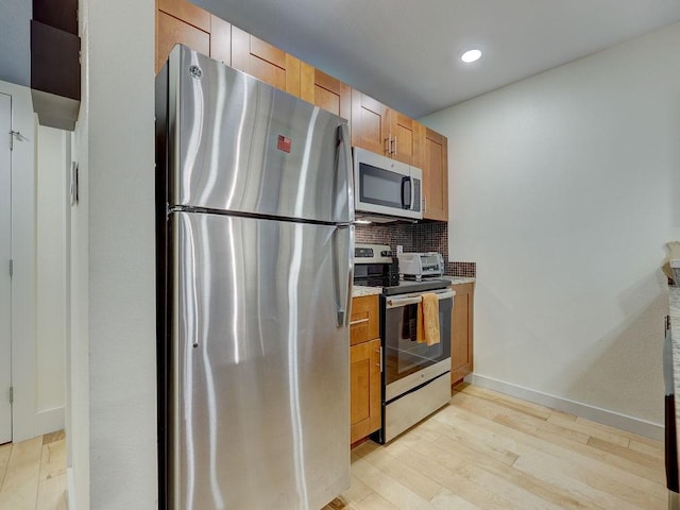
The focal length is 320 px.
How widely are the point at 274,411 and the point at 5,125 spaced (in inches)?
99.7

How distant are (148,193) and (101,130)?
6.9 inches

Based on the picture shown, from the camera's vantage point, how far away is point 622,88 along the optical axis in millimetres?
2098

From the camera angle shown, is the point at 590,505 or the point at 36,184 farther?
the point at 36,184

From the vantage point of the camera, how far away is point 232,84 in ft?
3.48

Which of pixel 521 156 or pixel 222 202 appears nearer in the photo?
pixel 222 202

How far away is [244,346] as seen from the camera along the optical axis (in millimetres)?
1099

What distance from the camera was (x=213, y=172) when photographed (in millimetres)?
1020

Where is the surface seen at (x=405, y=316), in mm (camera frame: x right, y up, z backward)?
(419, -392, -2061)

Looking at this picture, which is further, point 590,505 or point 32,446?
point 32,446

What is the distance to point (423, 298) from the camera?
6.88ft

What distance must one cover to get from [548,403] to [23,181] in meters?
3.96

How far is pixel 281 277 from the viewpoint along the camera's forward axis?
1.19 meters

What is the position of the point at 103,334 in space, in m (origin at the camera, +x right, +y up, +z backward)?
(-0.58, -0.19, -0.79)

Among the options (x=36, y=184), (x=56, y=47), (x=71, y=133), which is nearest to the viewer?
(x=56, y=47)

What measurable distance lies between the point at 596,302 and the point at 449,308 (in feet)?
3.12

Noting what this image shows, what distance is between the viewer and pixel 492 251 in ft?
8.82

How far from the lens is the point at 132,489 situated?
2.71ft

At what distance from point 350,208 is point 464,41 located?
4.86 ft

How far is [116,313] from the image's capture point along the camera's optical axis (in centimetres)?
80

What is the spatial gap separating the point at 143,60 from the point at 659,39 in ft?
9.28

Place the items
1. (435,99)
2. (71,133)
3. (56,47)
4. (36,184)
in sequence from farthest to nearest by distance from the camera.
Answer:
(435,99) > (36,184) > (71,133) > (56,47)

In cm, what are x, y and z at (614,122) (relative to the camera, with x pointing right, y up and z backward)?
(181, 87, -212)
